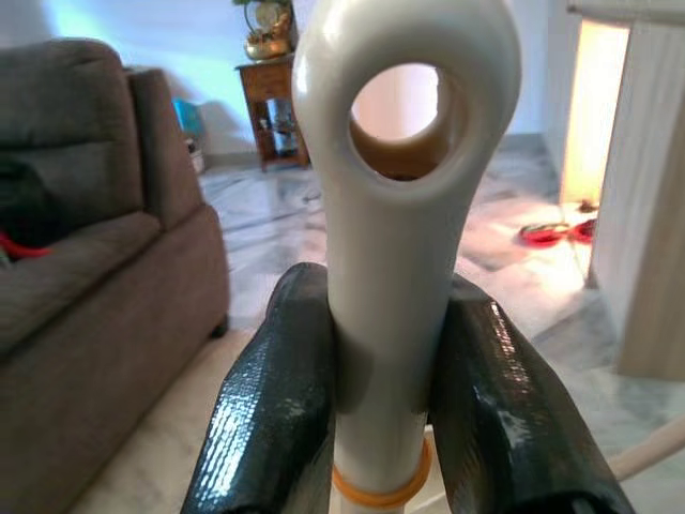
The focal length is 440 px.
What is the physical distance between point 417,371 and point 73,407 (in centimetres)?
100.4

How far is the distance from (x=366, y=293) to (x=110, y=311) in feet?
3.25

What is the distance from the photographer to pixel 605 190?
122.8cm

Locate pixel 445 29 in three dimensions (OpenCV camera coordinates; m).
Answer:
(0.018, -0.041, 0.079)

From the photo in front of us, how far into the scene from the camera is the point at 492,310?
0.250 ft

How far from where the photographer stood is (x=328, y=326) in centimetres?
7.2

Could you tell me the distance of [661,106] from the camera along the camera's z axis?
87.5 centimetres

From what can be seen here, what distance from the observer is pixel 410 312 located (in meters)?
0.07

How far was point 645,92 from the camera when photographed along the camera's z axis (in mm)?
963

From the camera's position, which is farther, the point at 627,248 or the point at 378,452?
the point at 627,248

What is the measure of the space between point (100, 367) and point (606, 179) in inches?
53.78

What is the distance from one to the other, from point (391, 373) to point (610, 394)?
116.6cm

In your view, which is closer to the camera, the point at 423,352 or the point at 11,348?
the point at 423,352

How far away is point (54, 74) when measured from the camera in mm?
887

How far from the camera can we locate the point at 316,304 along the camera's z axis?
0.245ft

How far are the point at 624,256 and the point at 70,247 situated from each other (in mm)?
1245

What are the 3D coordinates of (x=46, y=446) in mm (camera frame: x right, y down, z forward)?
(-577, 367, 833)

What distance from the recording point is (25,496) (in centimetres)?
81.3

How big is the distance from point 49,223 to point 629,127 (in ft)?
4.41

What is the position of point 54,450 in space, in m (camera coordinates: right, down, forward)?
(-0.569, 0.380, 0.842)

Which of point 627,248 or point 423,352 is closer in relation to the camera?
point 423,352

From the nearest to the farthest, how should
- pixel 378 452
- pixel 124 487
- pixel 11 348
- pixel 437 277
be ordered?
pixel 437 277 → pixel 378 452 → pixel 11 348 → pixel 124 487

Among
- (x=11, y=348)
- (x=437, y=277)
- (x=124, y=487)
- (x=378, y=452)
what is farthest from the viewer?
(x=124, y=487)
